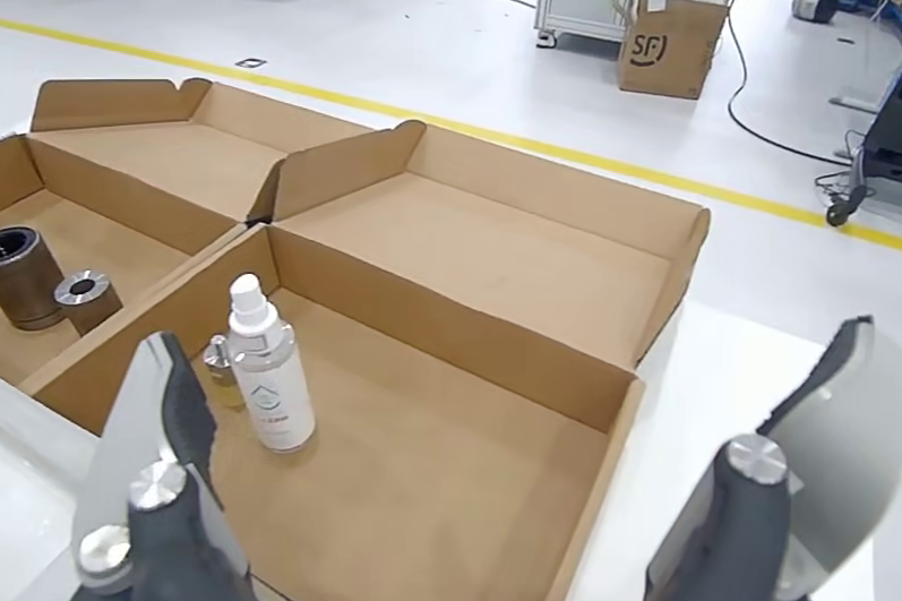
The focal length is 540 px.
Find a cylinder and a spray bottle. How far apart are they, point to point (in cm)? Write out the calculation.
Cylinder: at (11, 278), depth ≈ 40.2 cm
Spray bottle: at (269, 379), depth ≈ 32.4 cm
Difference in the image plane ≈ 24.0 cm
Depth difference = 40.2 - 32.4 = 7.8 cm
Distance = √(difference in the image plane² + depth difference²) = √(24.0² + 7.8²) = 25.2 cm
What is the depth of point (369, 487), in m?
0.359
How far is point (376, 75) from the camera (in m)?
2.559
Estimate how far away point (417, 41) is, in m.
2.981
